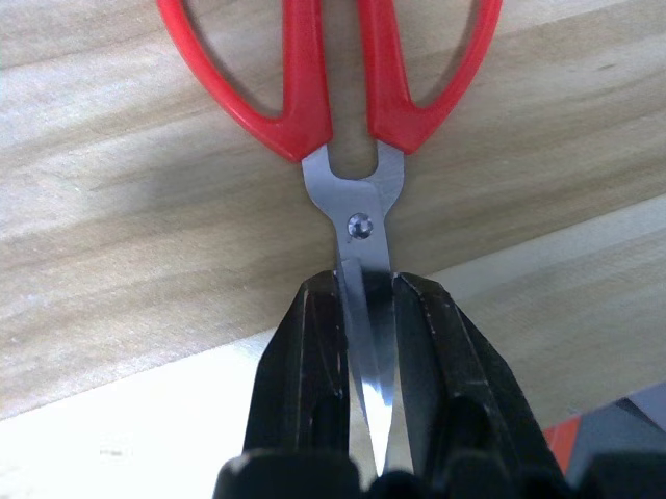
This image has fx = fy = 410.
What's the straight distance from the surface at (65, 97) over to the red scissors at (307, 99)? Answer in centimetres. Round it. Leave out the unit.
6
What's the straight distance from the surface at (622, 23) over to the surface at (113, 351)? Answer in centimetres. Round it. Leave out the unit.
17
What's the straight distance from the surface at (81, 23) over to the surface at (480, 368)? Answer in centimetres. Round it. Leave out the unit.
12
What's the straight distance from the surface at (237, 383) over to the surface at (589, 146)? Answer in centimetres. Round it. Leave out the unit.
12
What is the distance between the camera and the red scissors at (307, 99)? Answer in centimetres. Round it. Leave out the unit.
10
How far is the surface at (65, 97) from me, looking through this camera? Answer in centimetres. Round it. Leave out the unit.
10
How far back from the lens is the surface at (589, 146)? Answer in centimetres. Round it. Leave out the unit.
12
